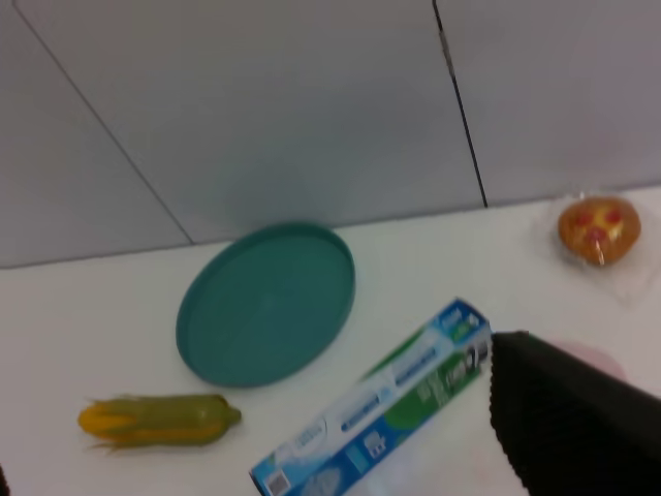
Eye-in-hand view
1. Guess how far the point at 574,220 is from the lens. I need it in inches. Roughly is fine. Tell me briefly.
21 in from the camera.
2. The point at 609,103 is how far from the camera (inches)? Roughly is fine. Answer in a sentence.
It's about 20 in away.
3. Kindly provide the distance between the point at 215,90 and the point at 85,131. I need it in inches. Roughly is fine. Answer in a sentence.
It comes to 7 in.
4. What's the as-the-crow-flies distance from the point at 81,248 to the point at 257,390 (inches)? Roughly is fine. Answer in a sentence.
That's roughly 16 in.
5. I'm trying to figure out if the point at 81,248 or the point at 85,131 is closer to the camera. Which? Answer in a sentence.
It's the point at 85,131.
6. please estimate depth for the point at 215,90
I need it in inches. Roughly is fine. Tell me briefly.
About 22 in from the camera.
